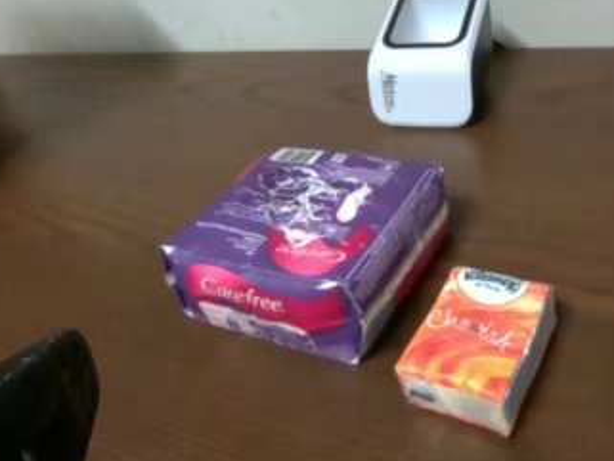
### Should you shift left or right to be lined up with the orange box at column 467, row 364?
It's right for the orange box at column 467, row 364.

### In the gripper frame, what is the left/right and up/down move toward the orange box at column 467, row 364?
Move the gripper 0.032 m to the right and 0.126 m down.

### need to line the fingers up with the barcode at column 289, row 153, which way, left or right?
Left, I think.

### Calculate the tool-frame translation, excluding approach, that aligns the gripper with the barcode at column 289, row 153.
The sideways and vertical offset from the gripper's axis to the barcode at column 289, row 153 is 0.068 m to the left and 0.097 m down.

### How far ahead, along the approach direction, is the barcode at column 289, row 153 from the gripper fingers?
I'd say 0.288 m.

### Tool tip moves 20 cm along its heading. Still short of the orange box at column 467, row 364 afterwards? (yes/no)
no

